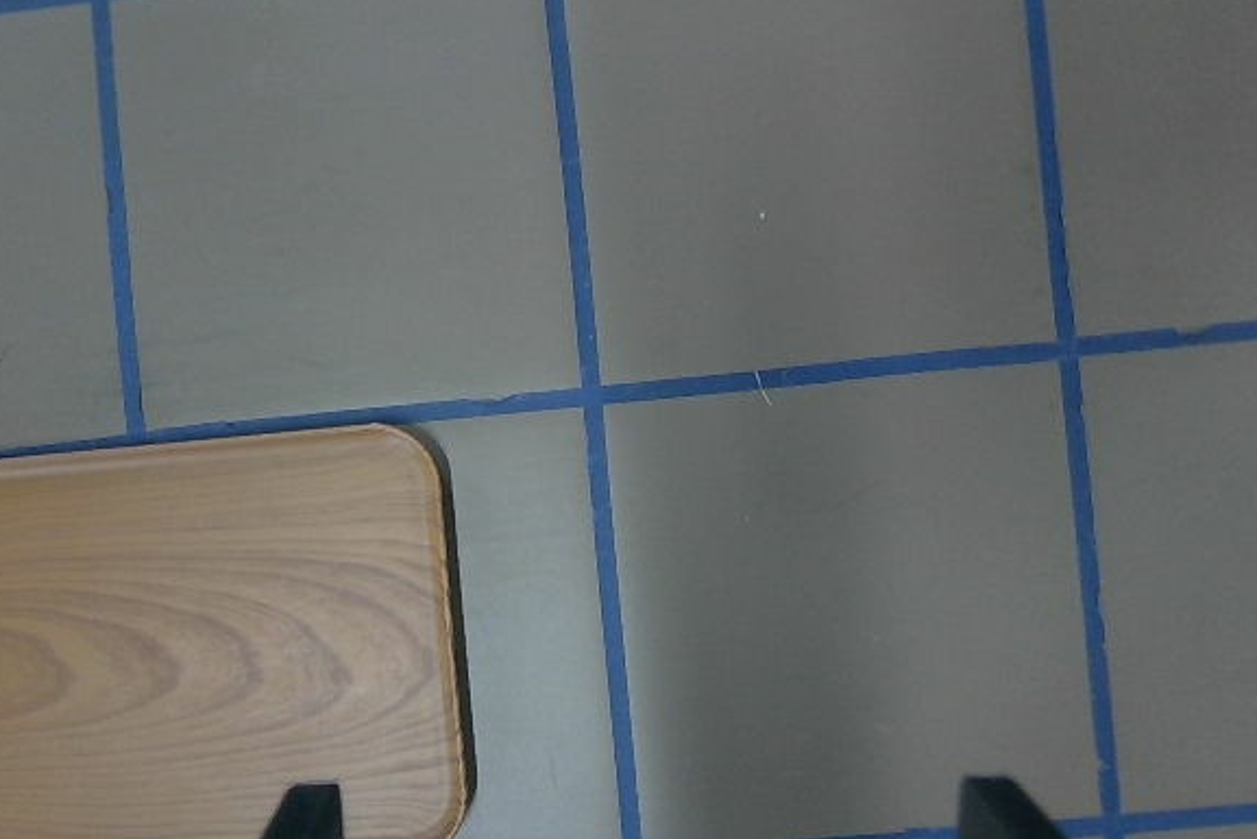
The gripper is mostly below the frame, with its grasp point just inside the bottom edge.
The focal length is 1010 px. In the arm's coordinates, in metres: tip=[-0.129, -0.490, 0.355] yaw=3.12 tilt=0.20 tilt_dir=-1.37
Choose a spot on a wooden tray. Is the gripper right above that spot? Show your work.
Wooden tray: pixel (168, 648)
Going straight down, the gripper lands at: (629, 610)
Offset right in the picture ≈ -0.243 m
Offset up in the picture ≈ -0.016 m
Picture right, in the arm's axes = (cos(yaw), sin(yaw)) = (cos(3.12), sin(3.12)) = (-1.000, 0.022)
Picture up, in the arm's axes = (-sin(yaw), cos(yaw)) = (-0.022, -1.000)
Move = offset right * picture right + offset up * picture up = -0.243 * (-1.000, 0.022) + (-0.016) * (-0.022, -1.000) = (0.243, 0.011) m
Target = tip + move = (-0.129, -0.490) + (0.243, 0.011) = (0.114, -0.479) m
Length of the move = sqrt(0.243^2 + 0.011^2) = 0.243 m
Lined up (within 0.02 m)? 0.243 >= 0.02, so no
